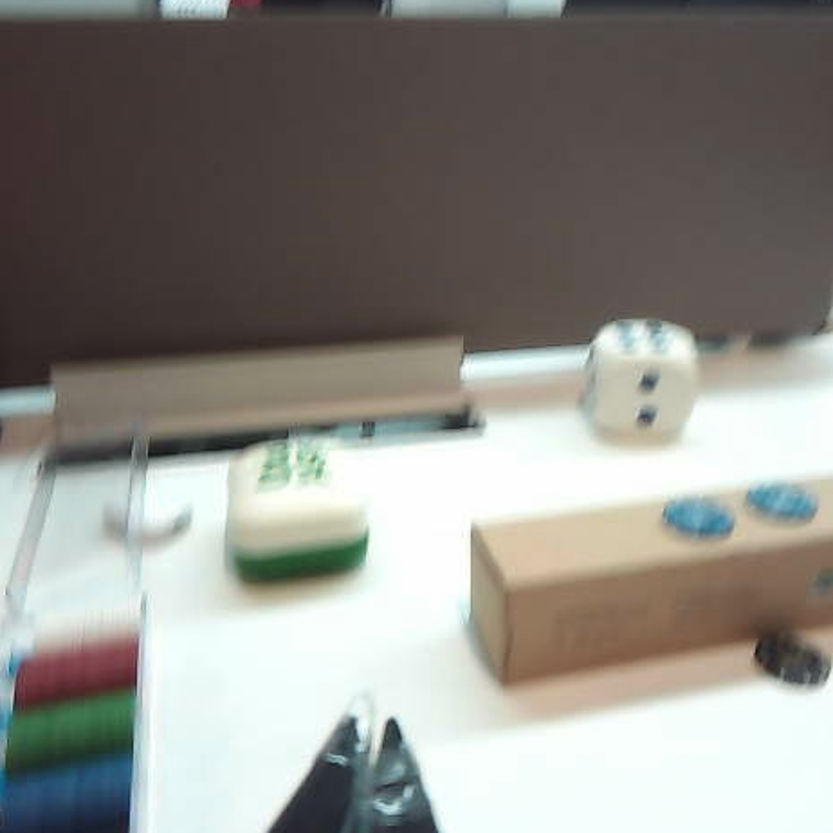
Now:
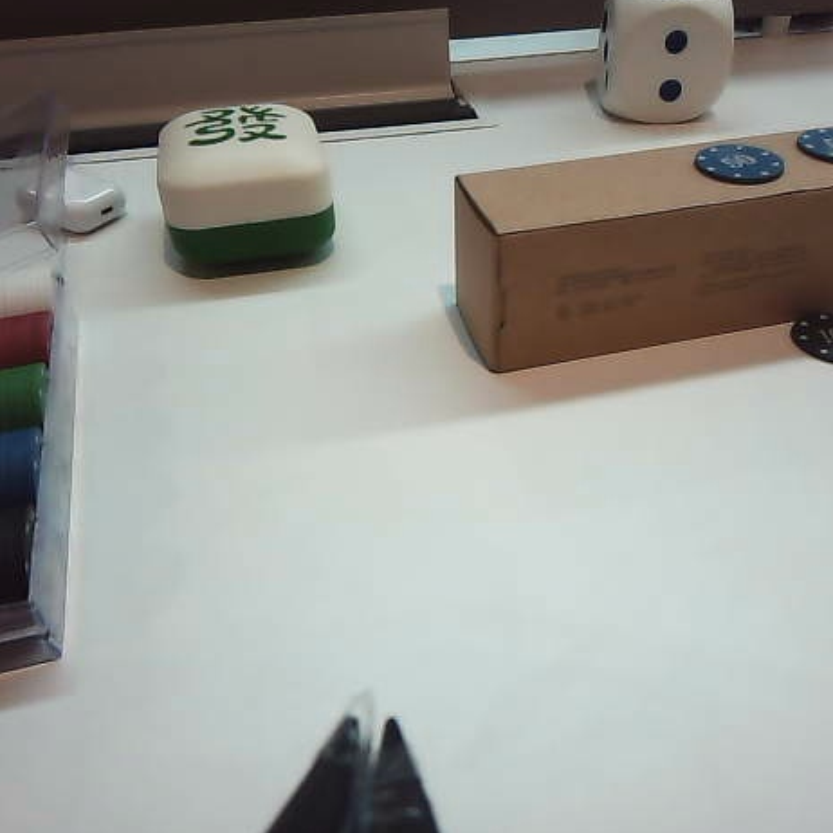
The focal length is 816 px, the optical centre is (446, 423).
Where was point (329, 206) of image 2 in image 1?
[364, 535]
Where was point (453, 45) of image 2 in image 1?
[467, 359]
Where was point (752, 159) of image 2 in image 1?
[709, 514]
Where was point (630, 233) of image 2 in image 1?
[612, 579]
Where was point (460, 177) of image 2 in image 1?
[475, 523]
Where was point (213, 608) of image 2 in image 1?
out of view
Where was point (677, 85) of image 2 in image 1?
[651, 414]
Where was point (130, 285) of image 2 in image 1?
[196, 594]
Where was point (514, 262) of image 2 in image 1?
[519, 607]
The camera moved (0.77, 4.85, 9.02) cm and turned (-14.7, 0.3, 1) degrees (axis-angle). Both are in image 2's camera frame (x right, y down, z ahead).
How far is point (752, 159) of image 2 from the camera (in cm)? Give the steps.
In image 1: (709, 514)
Lens distortion: small
Corrected for the turn = (709, 514) rotated by (14.7, -0.3, -1) degrees = (705, 299)
Disparity in y = 299 − 159 = 140 px
Pixels from centre = 299 − 423 = -124 px
Depth = (focal length × move down − pixels from centre × move ahead) / disparity = (816 × 4.85 − (-124) × 9.02) / 140 = (3957.6 − (-1118.48)) / 140 = 5076.08 / 140 = 36.3 cm
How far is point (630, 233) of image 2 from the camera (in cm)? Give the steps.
In image 1: (612, 579)
Lens distortion: small
Corrected for the turn = (612, 579) rotated by (14.7, -0.3, -1) degrees = (606, 365)
Disparity in y = 365 − 233 = 132 px
Pixels from centre = 365 − 423 = -58 px
Depth = (focal length × move down − pixels from centre × move ahead) / disparity = (816 × 4.85 − (-58) × 9.02) / 132 = (3957.6 − (-523.16)) / 132 = 4480.76 / 132 = 33.9 cm
